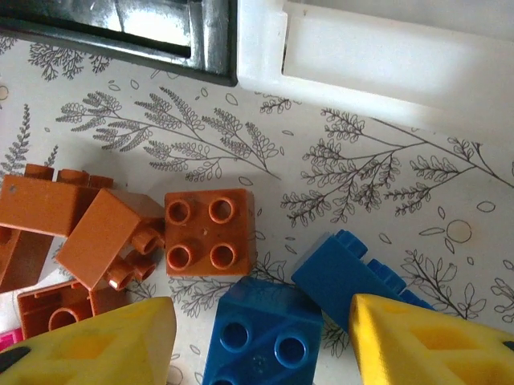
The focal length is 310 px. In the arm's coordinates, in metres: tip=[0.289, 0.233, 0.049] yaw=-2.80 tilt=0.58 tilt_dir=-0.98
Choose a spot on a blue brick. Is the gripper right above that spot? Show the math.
Blue brick: pixel (261, 341)
Going straight down, the gripper lands at: (263, 311)
Error right in the picture ≈ 0.000 m
Error up in the picture ≈ -0.006 m
Picture right, in the arm's axes = (cos(yaw), sin(yaw)) = (cos(-2.80), sin(-2.80)) = (-0.942, -0.335)
Picture up, in the arm's axes = (-sin(yaw), cos(yaw)) = (0.335, -0.942)
Move = error right × picture right + error up × picture up = 0.000 × (-0.942, -0.335) + (-0.006) × (0.335, -0.942) = (-0.002, 0.006) m
New position = tip + move = (0.289, 0.233) + (-0.002, 0.006) = (0.287, 0.239) m
Distance to move = √((-0.002)² + 0.006²) = 0.006 m
Lined up (within 0.02 m)? 0.006 < 0.02, so yes
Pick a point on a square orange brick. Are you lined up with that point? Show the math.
Square orange brick: pixel (210, 233)
Going straight down, the gripper lands at: (263, 311)
Error right in the picture ≈ -0.021 m
Error up in the picture ≈ 0.024 m
Picture right, in the arm's axes = (cos(yaw), sin(yaw)) = (cos(-2.80), sin(-2.80)) = (-0.942, -0.335)
Picture up, in the arm's axes = (-sin(yaw), cos(yaw)) = (0.335, -0.942)
Move = error right × picture right + error up × picture up = -0.021 × (-0.942, -0.335) + 0.024 × (0.335, -0.942) = (0.028, -0.016) m
New position = tip + move = (0.289, 0.233) + (0.028, -0.016) = (0.317, 0.217) m
Distance to move = √(0.028² + (-0.016)²) = 0.032 m
Lined up (within 0.02 m)? 0.032 ≥ 0.02, so no
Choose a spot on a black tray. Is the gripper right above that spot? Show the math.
Black tray: pixel (121, 33)
Going straight down, the gripper lands at: (263, 311)
Error right in the picture ≈ -0.049 m
Error up in the picture ≈ 0.095 m
Picture right, in the arm's axes = (cos(yaw), sin(yaw)) = (cos(-2.80), sin(-2.80)) = (-0.942, -0.335)
Picture up, in the arm's axes = (-sin(yaw), cos(yaw)) = (0.335, -0.942)
Move = error right × picture right + error up × picture up = -0.049 × (-0.942, -0.335) + 0.095 × (0.335, -0.942) = (0.078, -0.073) m
New position = tip + move = (0.289, 0.233) + (0.078, -0.073) = (0.367, 0.160) m
Distance to move = √(0.078² + (-0.073)²) = 0.107 m
Lined up (within 0.02 m)? 0.107 ≥ 0.02, so no
